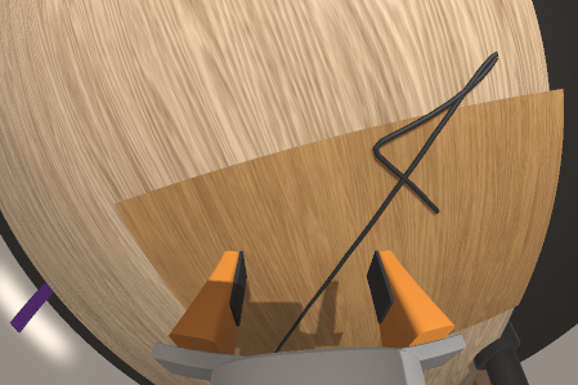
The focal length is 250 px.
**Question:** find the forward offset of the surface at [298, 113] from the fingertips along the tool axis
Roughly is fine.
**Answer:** That'd be 3 inches.

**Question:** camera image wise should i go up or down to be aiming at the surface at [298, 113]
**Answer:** Shift up.

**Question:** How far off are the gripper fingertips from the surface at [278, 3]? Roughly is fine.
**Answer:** I'd put it at 6 inches.

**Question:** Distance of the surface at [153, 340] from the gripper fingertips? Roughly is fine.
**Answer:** roughly 14 inches

